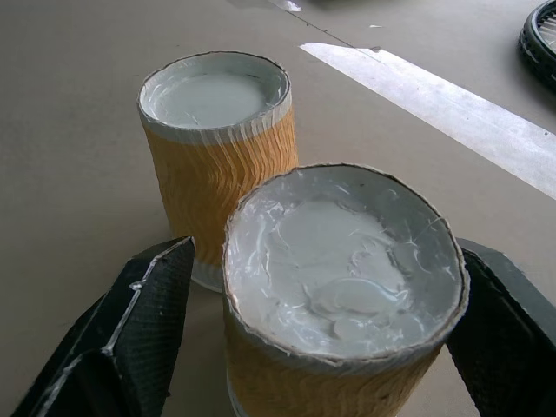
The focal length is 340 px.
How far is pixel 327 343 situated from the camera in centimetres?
6.4

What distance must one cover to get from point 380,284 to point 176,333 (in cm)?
5.0

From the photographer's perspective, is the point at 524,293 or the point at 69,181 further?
the point at 69,181

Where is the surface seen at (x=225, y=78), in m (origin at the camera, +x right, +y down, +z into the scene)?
(-0.018, -0.047, 0.123)

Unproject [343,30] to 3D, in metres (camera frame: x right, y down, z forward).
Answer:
(0.061, -0.155, 0.296)

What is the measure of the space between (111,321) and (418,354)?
0.183 ft

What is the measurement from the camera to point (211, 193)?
0.12 m

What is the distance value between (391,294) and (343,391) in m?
0.02

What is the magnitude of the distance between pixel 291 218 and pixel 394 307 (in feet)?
0.10

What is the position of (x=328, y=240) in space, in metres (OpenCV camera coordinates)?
(0.013, 0.007, 0.081)

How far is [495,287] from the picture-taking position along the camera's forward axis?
0.07 metres

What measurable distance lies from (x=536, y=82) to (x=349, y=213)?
0.806ft

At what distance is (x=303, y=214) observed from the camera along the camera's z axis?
0.281 ft

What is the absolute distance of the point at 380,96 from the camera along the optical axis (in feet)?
0.77

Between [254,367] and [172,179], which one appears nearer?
[254,367]

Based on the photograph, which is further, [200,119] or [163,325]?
[200,119]

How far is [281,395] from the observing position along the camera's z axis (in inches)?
2.86

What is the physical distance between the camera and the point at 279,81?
11.6cm

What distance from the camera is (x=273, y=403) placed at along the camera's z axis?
7.7cm

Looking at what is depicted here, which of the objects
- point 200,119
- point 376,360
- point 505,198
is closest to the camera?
point 376,360

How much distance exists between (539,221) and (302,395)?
161mm

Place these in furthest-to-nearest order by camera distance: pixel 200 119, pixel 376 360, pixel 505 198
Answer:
1. pixel 505 198
2. pixel 200 119
3. pixel 376 360

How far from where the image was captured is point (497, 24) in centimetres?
29.1
